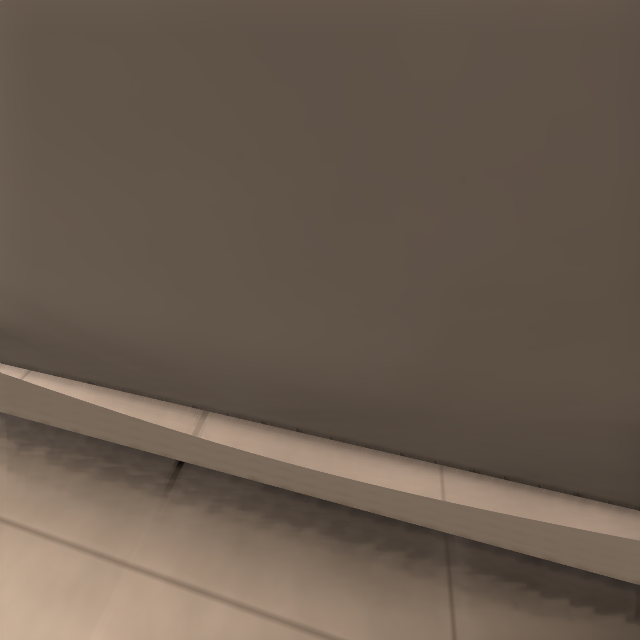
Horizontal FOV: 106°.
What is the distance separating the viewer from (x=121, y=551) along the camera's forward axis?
1.043ft

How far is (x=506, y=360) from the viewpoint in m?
0.131

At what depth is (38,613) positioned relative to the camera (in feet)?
0.940

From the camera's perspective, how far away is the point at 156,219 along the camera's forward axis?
0.105 meters

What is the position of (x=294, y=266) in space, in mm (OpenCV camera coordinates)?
(-12, -25, 110)

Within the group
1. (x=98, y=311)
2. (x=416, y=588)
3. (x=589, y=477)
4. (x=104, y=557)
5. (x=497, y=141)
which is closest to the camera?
(x=497, y=141)

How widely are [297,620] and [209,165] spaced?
1.473ft

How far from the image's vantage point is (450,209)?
7.6cm

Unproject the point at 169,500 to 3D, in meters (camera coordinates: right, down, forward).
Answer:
(-0.222, 0.266, 0.350)

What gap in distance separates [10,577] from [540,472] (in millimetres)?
679

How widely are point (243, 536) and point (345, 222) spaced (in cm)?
42.2

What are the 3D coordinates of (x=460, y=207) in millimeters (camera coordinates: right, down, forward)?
(44, -36, 75)

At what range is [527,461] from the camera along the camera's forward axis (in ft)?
0.861

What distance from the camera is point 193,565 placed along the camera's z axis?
308 millimetres

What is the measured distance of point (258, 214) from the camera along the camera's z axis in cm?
9.3

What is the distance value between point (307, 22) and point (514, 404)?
0.220 metres

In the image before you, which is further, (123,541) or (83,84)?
(123,541)

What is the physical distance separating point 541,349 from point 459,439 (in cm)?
18.0

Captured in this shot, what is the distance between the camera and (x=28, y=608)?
11.39 inches

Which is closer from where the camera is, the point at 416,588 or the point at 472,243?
the point at 472,243

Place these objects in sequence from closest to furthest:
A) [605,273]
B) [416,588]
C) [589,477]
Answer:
[605,273], [589,477], [416,588]

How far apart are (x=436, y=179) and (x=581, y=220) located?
4.5cm

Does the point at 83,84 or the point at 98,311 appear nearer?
the point at 83,84
